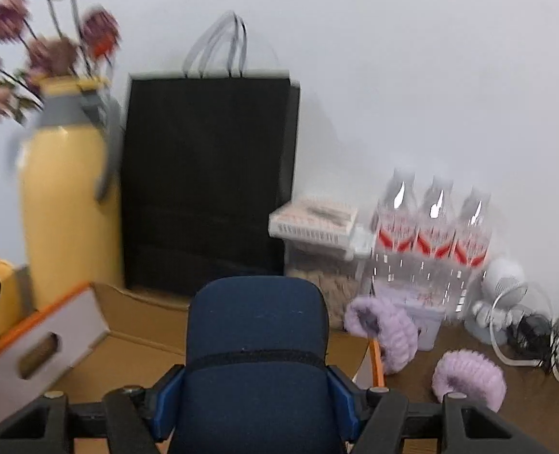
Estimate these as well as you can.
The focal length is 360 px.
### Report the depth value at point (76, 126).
From the lens, point (76, 126) is about 366 millimetres away.

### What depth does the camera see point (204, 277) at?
The estimated depth of point (204, 277) from the camera is 503 millimetres.

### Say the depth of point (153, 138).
The camera is separated from point (153, 138) by 488 millimetres.

